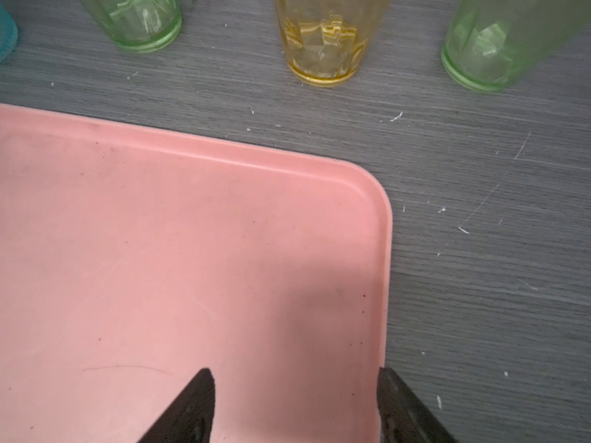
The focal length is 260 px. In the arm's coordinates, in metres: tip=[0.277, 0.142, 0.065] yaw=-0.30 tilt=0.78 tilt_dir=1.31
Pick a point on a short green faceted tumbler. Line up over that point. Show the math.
Short green faceted tumbler: at (140, 24)
Spot straight below the gripper: (299, 358)
Gap right in the image ≈ -0.114 m
Gap up in the image ≈ 0.209 m
Image right, in the arm's axes = (cos(yaw), sin(yaw)) = (cos(-0.30), sin(-0.30)) = (0.955, -0.296)
Image up, in the arm's axes = (-sin(yaw), cos(yaw)) = (0.296, 0.955)
Move = gap right * image right + gap up * image up = -0.114 * (0.955, -0.296) + 0.209 * (0.296, 0.955) = (-0.047, 0.233) m
Target = tip + move = (0.277, 0.142) + (-0.047, 0.233) = (0.230, 0.375) m
Distance to move = sqrt((-0.047)^2 + 0.233^2) = 0.238 m
Lined up to begin with (within 0.02 m)? 0.238 >= 0.02, so no
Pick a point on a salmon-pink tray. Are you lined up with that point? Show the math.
Salmon-pink tray: at (148, 255)
Spot straight below the gripper: (299, 358)
Gap right in the image ≈ -0.092 m
Gap up in the image ≈ 0.054 m
Image right, in the arm's axes = (cos(yaw), sin(yaw)) = (cos(-0.30), sin(-0.30)) = (0.955, -0.296)
Image up, in the arm's axes = (-sin(yaw), cos(yaw)) = (0.296, 0.955)
Move = gap right * image right + gap up * image up = -0.092 * (0.955, -0.296) + 0.054 * (0.296, 0.955) = (-0.072, 0.079) m
Target = tip + move = (0.277, 0.142) + (-0.072, 0.079) = (0.205, 0.221) m
Distance to move = sqrt((-0.072)^2 + 0.079^2) = 0.107 m
Lined up (within 0.02 m)? 0.107 >= 0.02, so no
